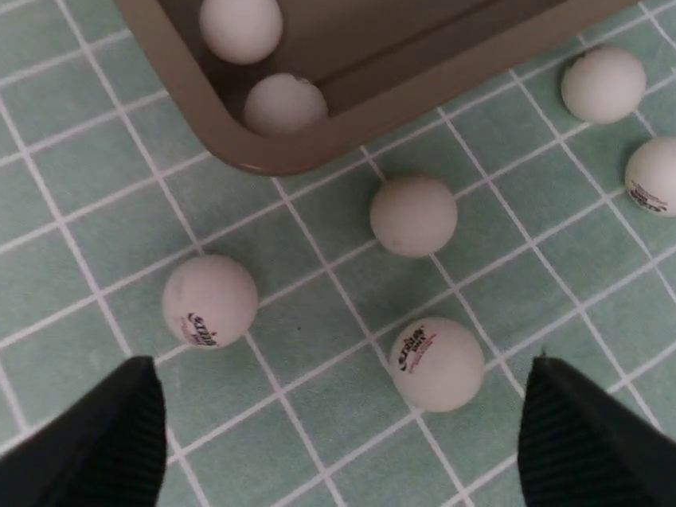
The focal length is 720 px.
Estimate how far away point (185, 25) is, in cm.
37.1
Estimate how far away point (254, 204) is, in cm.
34.4
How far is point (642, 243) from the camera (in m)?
0.365
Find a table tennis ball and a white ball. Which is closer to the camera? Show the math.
Table tennis ball: pixel (671, 169), depth ≈ 34.0 cm
White ball: pixel (438, 360), depth ≈ 29.3 cm
Depths: 29.3 < 34.0
Closer: white ball
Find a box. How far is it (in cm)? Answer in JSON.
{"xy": [420, 10], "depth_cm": 39.3}
